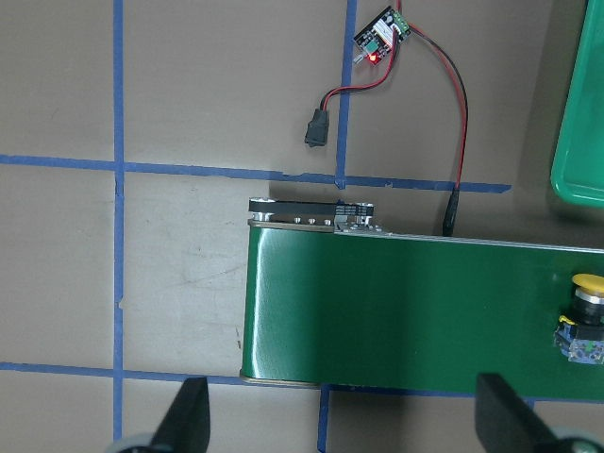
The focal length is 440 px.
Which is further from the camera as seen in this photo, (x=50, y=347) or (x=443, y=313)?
(x=50, y=347)

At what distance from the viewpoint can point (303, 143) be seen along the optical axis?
0.465 metres

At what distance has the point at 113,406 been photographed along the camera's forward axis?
0.509 meters

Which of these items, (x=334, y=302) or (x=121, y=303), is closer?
(x=334, y=302)

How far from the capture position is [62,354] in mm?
501

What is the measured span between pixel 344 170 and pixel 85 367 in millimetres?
371

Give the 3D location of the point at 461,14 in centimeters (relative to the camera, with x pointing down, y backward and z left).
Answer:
(-21.8, -44.6, -16.0)

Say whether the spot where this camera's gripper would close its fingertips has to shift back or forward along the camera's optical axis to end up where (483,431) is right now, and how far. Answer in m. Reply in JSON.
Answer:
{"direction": "back", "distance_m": 0.021}

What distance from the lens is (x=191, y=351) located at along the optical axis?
1.638ft

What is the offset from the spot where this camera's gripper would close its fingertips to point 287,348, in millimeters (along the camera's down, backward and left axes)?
(58, -259, 29)

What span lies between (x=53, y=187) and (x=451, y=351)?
1.467 ft

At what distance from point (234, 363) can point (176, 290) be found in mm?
107

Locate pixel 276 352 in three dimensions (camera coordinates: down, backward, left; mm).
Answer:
(119, -420, 26)

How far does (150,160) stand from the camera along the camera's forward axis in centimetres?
46.9

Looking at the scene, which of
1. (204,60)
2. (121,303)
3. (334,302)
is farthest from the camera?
(121,303)

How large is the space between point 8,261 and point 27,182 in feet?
0.304

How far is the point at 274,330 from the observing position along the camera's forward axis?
16.43 inches

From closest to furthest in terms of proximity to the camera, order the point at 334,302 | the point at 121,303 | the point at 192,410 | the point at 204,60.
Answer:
1. the point at 192,410
2. the point at 334,302
3. the point at 204,60
4. the point at 121,303

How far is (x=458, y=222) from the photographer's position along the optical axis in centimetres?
47.7

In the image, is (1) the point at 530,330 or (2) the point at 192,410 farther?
(1) the point at 530,330

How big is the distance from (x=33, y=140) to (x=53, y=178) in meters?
0.045

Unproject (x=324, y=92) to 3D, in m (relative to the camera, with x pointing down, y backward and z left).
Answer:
(-0.142, -0.457, -0.021)

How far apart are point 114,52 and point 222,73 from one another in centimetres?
11.3

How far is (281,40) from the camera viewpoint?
1.478 feet

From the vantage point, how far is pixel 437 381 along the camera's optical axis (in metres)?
0.424

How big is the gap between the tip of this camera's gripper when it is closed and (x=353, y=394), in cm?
37.3

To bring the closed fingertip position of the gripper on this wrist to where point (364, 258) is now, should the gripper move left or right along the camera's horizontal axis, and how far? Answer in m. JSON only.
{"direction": "right", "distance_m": 0.044}
